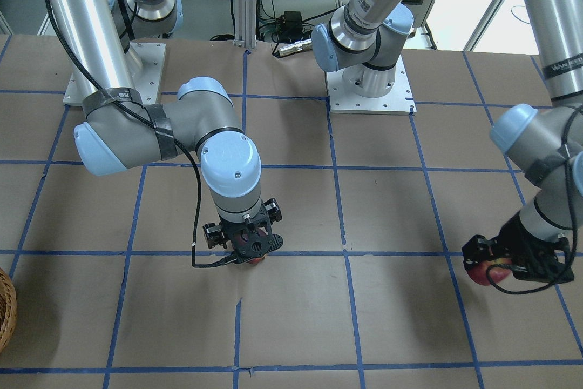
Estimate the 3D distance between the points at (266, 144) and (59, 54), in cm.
71.4
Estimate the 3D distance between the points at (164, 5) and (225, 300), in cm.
70.7
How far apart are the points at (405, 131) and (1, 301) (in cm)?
104.1
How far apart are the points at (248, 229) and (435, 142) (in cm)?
69.4
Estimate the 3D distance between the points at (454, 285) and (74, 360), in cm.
80.5
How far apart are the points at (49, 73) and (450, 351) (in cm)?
126.5
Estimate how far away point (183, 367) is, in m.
0.732
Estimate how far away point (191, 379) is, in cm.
72.1
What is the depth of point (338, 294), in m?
0.816
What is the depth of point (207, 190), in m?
0.932
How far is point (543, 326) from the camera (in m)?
0.799
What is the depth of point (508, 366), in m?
0.762
